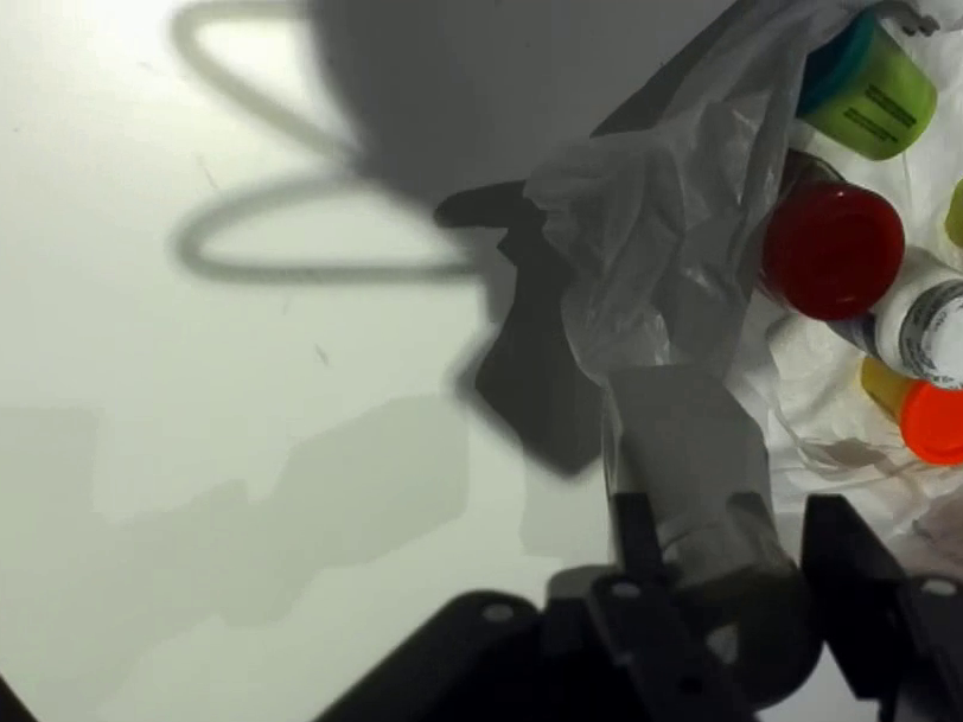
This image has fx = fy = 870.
(1) Measured side to side, is the red-lidded jar at (834, 250) larger than 2 centimetres?
Solution: yes
(2) Find the distance between the green tub at (880, 107) and the camera. In centimeters, please.
Solution: 33.5 centimetres
(3) The white jar at (956, 336) and the orange tub at (956, 419): which one is nearer to the camera?
Solution: the white jar
